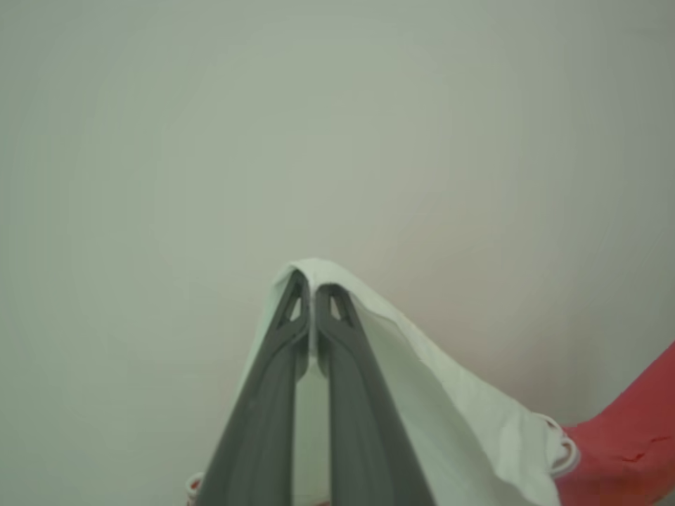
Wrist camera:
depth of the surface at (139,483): 299 mm
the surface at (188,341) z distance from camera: 319 mm
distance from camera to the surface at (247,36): 340 mm
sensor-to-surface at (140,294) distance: 294 mm
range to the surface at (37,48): 267 mm
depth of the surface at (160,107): 315 mm
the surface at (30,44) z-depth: 264 mm
